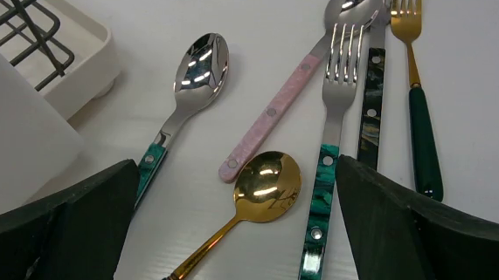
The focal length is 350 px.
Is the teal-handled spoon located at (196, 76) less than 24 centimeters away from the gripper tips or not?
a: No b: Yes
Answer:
b
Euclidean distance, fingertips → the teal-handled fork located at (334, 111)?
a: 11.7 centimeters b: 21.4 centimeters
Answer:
a
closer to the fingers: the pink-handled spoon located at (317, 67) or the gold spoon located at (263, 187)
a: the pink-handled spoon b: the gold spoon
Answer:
b
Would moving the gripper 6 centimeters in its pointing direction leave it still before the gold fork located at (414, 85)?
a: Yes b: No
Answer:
a
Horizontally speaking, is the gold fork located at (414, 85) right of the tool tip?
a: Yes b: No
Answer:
a
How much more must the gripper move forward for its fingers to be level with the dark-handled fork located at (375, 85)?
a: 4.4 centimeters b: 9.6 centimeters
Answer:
b
